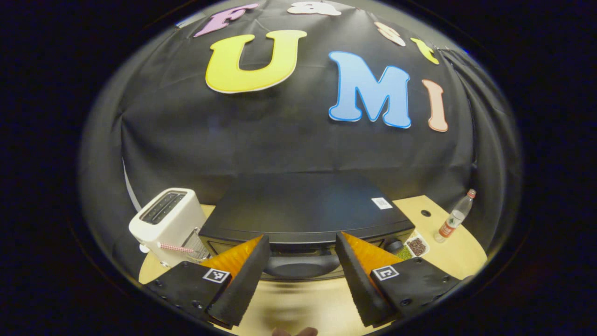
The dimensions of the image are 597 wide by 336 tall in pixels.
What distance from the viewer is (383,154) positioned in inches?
19.13

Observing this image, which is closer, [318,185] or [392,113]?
[318,185]

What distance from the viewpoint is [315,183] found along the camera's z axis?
1.095 ft

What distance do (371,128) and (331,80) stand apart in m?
0.221

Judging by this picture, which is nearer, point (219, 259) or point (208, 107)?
point (219, 259)

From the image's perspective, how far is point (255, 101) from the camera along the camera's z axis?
1.219ft

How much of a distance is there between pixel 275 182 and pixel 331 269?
0.233 m

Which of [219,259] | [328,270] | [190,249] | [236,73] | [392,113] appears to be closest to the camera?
[219,259]

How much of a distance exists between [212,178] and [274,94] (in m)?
0.371

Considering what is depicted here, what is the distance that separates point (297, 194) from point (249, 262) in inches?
7.80

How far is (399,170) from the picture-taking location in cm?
52.0

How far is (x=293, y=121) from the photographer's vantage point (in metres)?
0.412

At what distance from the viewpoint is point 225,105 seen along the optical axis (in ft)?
1.188

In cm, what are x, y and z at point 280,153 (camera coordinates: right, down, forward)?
(-5.4, -6.2, 45.0)

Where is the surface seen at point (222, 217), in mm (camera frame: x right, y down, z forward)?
(-116, 80, 198)

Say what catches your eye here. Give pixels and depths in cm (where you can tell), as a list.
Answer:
- white toaster [168,219]
- black electric oven [302,205]: 24.6 cm
- bottle [454,219]

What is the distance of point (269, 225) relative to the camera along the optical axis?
0.634 ft

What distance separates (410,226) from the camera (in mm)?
174
